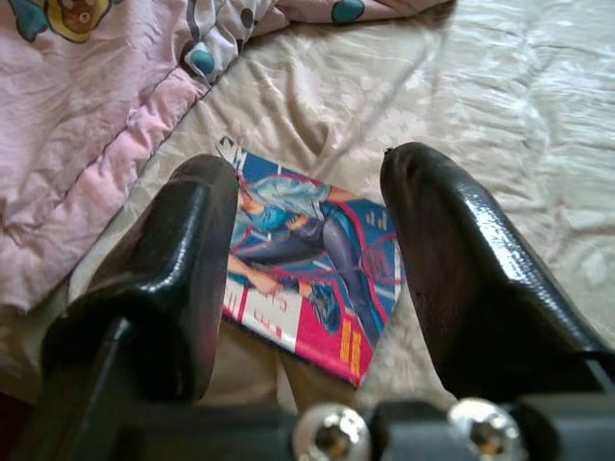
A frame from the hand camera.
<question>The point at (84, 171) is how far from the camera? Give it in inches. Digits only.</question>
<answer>13.0</answer>
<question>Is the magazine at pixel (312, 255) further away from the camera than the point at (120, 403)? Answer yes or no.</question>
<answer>yes</answer>
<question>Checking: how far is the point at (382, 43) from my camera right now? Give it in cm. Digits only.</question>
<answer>52.1</answer>
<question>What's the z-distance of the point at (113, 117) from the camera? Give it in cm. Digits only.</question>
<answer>35.5</answer>
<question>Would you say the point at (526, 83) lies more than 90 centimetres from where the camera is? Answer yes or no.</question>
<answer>no</answer>
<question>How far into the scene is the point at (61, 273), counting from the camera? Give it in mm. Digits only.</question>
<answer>294</answer>
